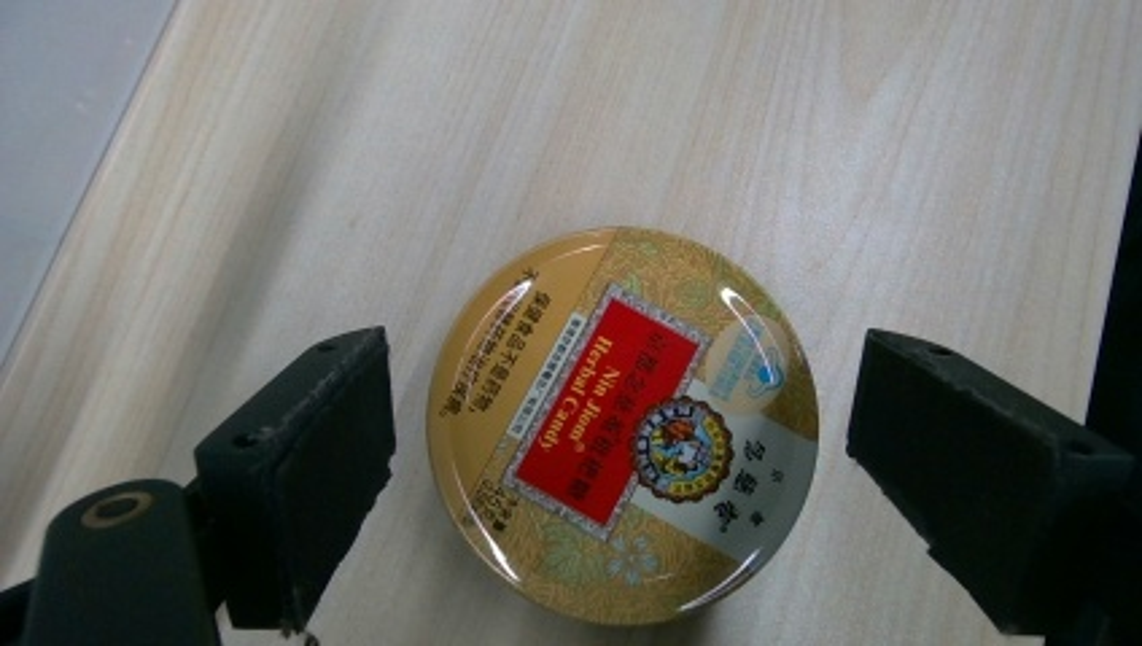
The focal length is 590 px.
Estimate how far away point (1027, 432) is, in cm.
6.4
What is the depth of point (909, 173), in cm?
13.9
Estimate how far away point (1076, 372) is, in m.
0.133
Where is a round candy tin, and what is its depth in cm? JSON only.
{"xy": [623, 397], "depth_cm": 10.4}
